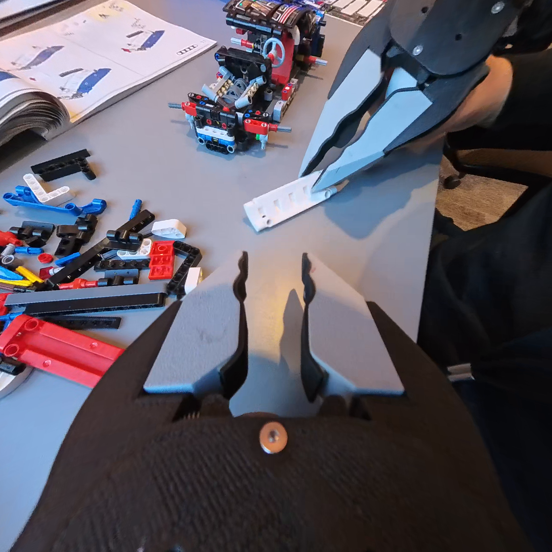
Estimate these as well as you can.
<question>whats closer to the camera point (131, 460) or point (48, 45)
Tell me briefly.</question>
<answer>Closer: point (131, 460)</answer>
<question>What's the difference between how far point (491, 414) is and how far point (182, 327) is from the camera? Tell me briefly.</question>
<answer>Approximately 0.068 m.</answer>
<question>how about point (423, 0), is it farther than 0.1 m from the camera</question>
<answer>yes</answer>
